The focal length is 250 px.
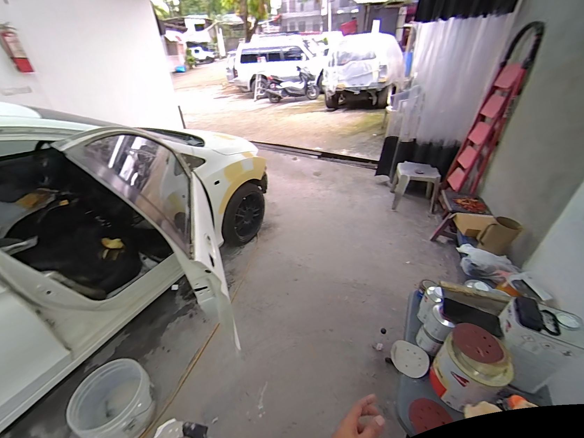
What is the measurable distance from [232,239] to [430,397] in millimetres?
1873

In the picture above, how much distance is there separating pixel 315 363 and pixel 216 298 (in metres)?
0.919

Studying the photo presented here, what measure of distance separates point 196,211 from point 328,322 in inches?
47.95

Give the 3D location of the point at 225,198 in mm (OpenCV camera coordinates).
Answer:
(-577, -173, 2144)

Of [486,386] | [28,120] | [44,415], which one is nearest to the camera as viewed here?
[486,386]

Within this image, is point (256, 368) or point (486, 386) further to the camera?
point (256, 368)

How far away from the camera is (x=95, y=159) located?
228.4cm

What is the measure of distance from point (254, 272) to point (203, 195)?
2.591 feet

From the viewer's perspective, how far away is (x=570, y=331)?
27.82 inches

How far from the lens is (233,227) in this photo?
2341 mm

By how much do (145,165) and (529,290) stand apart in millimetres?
2869

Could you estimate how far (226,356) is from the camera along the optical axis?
5.454 ft

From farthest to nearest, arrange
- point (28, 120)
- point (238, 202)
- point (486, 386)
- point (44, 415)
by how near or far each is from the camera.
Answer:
point (238, 202)
point (44, 415)
point (28, 120)
point (486, 386)

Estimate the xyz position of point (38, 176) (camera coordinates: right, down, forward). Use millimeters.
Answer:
(-2076, -350, 2028)

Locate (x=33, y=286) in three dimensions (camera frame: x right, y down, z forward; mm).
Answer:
(-1234, 321, 1180)

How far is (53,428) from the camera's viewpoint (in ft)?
4.528

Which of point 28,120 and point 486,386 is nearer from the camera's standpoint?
point 486,386

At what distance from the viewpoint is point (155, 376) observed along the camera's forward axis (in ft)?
5.092

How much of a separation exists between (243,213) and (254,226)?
0.232 metres

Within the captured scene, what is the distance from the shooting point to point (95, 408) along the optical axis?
126.1cm

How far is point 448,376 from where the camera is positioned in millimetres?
763

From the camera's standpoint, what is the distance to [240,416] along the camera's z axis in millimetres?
1371

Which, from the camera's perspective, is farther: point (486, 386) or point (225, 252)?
point (225, 252)
